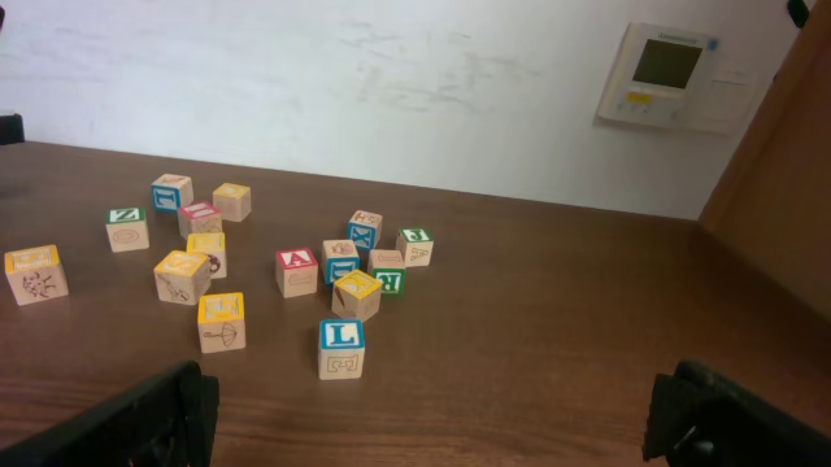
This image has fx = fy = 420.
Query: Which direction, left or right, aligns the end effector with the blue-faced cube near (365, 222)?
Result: left
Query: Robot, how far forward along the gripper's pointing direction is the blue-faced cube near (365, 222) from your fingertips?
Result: 34.2 cm
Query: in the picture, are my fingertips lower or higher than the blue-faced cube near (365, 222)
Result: lower
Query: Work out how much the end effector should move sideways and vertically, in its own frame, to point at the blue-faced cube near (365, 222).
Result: left 5.2 cm, down 10.7 cm
